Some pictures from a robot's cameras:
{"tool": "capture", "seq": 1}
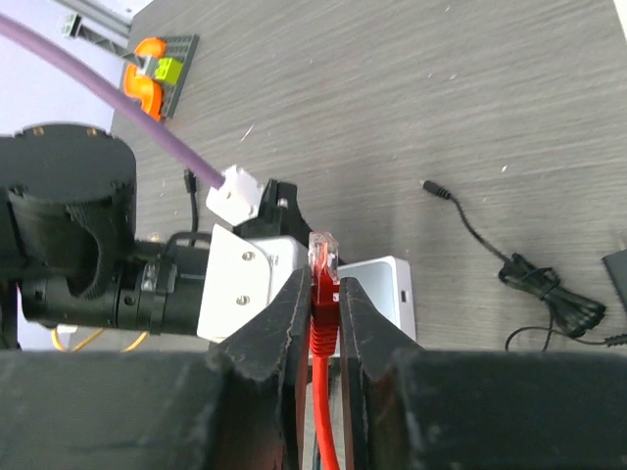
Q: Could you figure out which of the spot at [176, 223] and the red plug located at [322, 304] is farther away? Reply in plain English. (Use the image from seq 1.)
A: It would be the spot at [176, 223].
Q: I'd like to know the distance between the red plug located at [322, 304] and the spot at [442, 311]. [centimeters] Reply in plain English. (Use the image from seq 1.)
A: Estimated: 18.3 cm.
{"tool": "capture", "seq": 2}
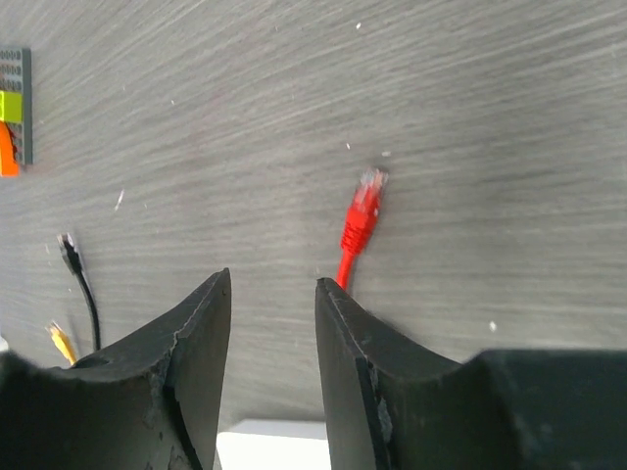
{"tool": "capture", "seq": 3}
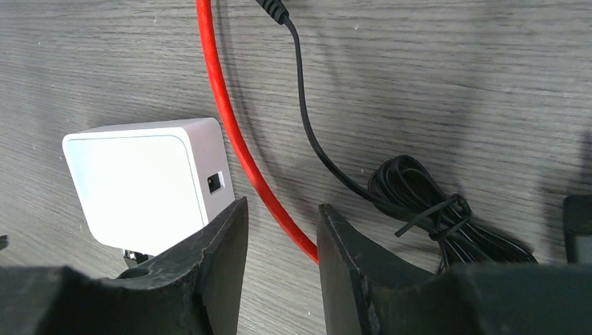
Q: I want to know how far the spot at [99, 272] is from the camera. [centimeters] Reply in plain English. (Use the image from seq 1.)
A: Somewhere near 22.1 cm.
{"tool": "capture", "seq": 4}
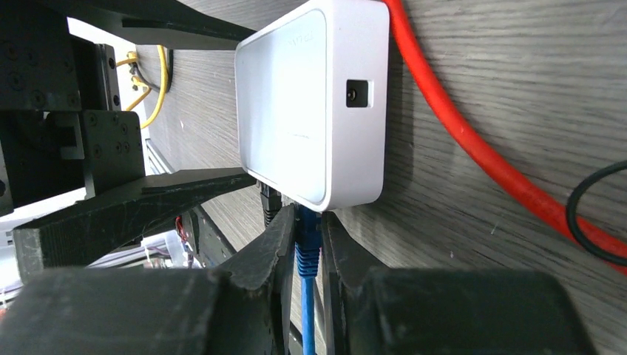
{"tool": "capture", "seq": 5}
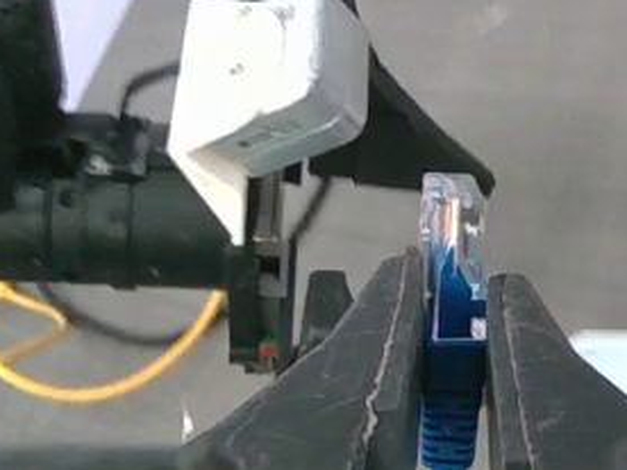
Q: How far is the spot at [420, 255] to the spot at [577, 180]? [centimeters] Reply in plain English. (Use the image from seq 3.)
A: That's roughly 5.7 cm.
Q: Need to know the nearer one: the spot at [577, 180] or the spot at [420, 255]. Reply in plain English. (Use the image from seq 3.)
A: It's the spot at [577, 180].
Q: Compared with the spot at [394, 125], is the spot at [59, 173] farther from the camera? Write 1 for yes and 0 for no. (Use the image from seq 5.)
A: 0
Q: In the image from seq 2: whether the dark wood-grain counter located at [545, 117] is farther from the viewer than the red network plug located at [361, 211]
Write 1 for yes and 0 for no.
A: 0
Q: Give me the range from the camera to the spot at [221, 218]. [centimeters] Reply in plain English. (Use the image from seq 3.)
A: Looks like 11.8 cm.
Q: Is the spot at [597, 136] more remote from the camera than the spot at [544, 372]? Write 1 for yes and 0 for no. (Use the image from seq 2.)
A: 1
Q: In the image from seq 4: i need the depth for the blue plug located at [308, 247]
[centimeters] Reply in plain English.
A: Estimated at 13.9 cm.
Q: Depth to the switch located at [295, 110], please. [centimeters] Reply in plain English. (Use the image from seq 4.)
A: Estimated at 12.1 cm.
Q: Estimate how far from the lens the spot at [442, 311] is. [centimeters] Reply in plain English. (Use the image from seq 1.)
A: Somewhere near 29.5 cm.
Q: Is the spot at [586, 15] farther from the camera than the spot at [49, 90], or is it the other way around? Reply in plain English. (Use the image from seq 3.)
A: The spot at [49, 90] is more distant.
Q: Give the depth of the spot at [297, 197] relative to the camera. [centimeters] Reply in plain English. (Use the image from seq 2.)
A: I'd estimate 24.2 cm.
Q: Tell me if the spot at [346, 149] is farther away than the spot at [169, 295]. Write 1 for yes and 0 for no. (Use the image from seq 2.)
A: 0
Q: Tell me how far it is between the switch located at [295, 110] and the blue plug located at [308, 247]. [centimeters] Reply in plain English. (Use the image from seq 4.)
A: Estimated: 5.9 cm.
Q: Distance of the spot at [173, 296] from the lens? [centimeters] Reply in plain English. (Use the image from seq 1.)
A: Around 24.5 cm.
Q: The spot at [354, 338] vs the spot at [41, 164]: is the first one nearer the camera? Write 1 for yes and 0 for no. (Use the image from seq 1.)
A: 1
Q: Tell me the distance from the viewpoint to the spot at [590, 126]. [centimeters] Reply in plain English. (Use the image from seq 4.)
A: Close to 7.3 cm.
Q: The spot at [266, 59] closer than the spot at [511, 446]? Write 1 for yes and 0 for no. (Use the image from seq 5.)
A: 0
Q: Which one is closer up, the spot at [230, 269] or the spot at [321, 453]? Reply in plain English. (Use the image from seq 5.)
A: I'd say the spot at [321, 453].
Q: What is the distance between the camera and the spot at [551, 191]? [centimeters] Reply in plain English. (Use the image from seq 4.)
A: I'd estimate 8.3 cm.
